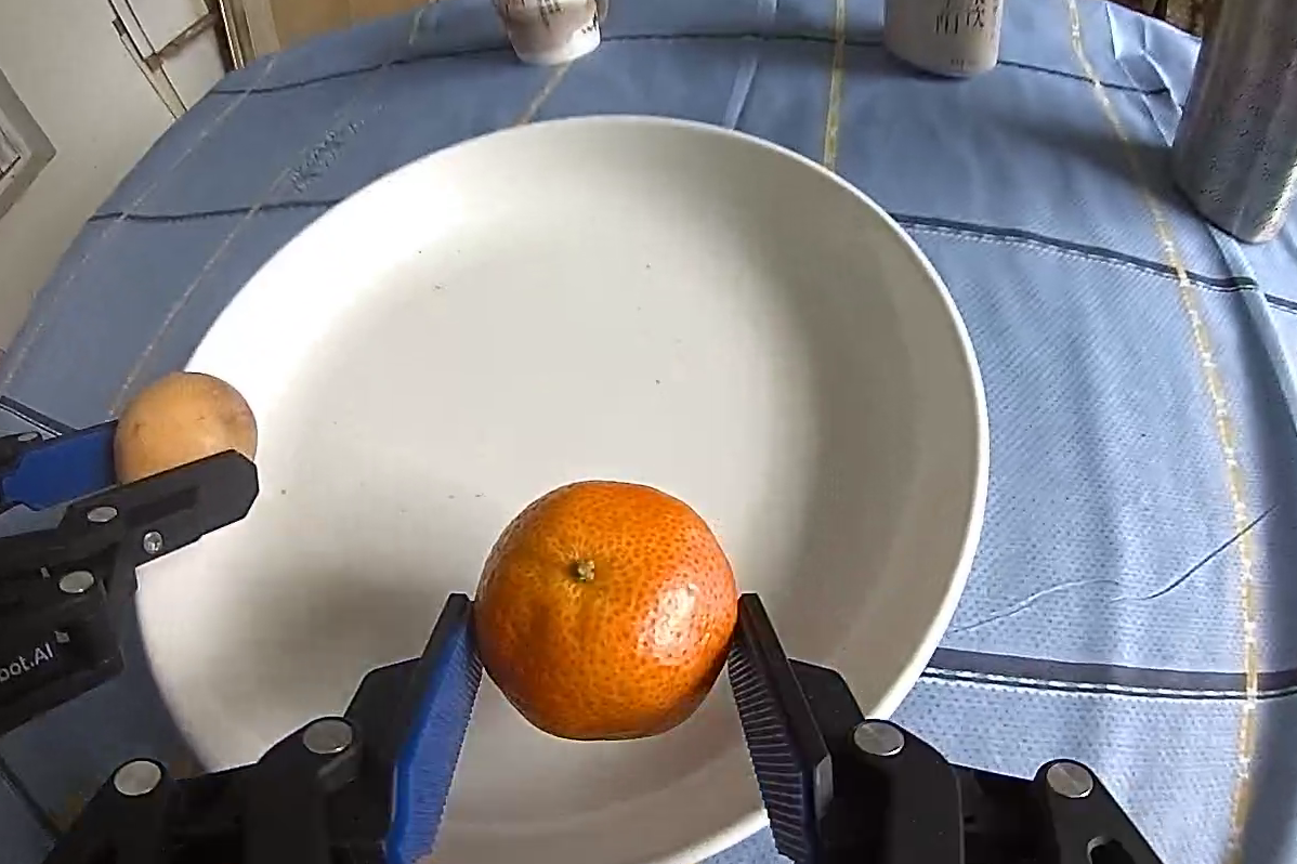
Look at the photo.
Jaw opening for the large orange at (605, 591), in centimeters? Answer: roughly 4.3 centimeters
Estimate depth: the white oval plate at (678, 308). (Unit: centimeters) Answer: About 21.5 centimeters from the camera.
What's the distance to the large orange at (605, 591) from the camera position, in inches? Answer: Somewhere near 3.9 inches.
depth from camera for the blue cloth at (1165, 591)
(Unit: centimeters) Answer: 13.8 centimeters, roughly.
